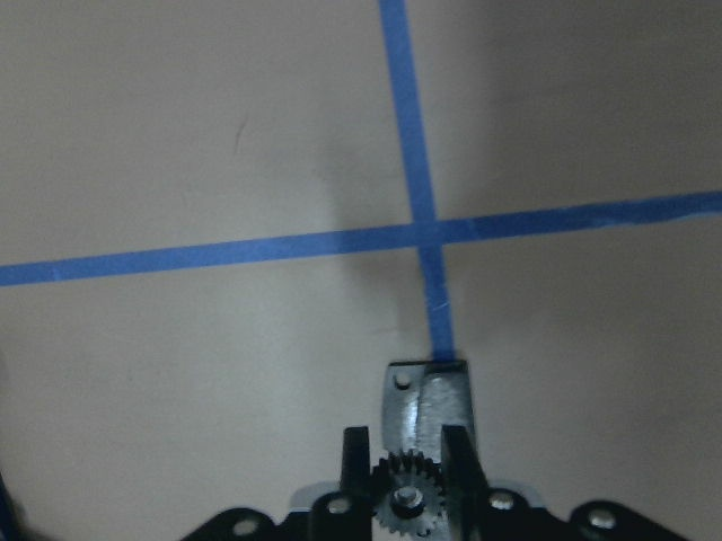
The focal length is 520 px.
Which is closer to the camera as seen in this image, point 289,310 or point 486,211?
point 486,211

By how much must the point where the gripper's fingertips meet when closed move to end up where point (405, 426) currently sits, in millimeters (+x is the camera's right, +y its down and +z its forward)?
(6, 11, 71)

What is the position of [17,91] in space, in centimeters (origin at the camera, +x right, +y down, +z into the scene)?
(-14.8, -7.7, 22.2)

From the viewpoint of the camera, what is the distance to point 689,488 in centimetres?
22.6

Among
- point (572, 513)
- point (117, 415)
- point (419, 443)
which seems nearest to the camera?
point (572, 513)

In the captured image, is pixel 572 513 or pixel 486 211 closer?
pixel 572 513

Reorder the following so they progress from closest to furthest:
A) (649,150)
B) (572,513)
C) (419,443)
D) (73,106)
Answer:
(572,513) < (419,443) < (649,150) < (73,106)

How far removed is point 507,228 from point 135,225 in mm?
159

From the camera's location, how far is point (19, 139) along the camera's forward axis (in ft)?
0.746

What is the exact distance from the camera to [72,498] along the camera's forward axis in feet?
0.891

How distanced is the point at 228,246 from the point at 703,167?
0.191 meters

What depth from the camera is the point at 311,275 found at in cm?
22.5

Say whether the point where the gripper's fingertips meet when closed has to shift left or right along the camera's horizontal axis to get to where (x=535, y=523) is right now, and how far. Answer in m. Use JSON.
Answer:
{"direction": "right", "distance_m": 0.022}

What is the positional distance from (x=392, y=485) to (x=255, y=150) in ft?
0.479

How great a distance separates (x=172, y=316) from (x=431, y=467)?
149 millimetres

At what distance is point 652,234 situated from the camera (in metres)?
0.204

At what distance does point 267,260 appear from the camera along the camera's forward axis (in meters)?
0.226

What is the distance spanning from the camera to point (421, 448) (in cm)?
14.3

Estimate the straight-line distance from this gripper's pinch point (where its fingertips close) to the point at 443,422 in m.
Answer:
0.066

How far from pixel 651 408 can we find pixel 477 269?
3.72 inches

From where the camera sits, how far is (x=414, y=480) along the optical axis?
136 mm

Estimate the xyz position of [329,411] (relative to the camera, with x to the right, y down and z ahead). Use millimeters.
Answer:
(-16, 64, 240)

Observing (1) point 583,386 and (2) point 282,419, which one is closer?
(1) point 583,386

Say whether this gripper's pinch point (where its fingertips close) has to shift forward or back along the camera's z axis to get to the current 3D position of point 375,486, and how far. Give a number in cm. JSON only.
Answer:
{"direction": "back", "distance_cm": 2.9}

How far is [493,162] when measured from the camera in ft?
0.672

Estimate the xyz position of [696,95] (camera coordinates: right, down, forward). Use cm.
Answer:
(12.1, -6.5, 19.0)

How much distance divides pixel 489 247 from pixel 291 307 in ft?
0.289
